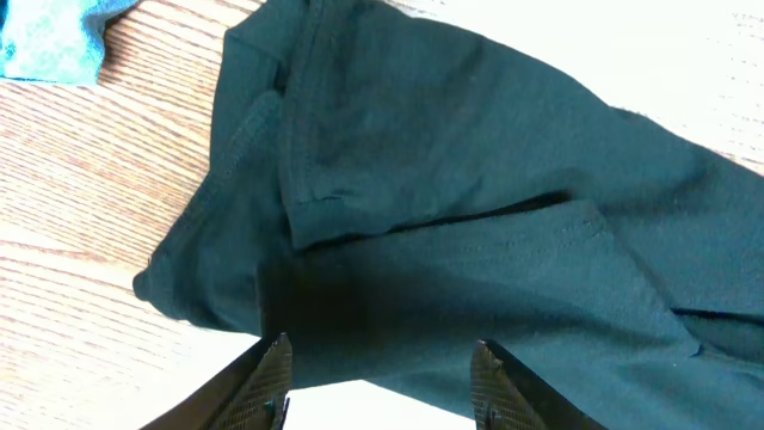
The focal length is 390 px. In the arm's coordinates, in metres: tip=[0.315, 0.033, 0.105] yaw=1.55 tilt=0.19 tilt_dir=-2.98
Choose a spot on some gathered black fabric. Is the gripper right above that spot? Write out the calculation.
Gathered black fabric: pixel (438, 207)
Where the gripper would land: (388, 228)
Offset right in the image ~ 0.025 m
Offset up in the image ~ 0.012 m
Image right, in the arm's axes = (cos(yaw), sin(yaw)) = (cos(1.55), sin(1.55)) = (0.021, 1.000)
Image up, in the arm's axes = (-sin(yaw), cos(yaw)) = (-1.000, 0.021)
Move = offset right * image right + offset up * image up = 0.025 * (0.021, 1.000) + 0.012 * (-1.000, 0.021) = (-0.011, 0.025) m
Target = tip + move = (0.315, 0.033) + (-0.011, 0.025) = (0.304, 0.058) m
Length of the move = sqrt((-0.011)**2 + 0.025**2) = 0.027 m
Lined up (within 0.02 m)? 0.027 >= 0.02, so no
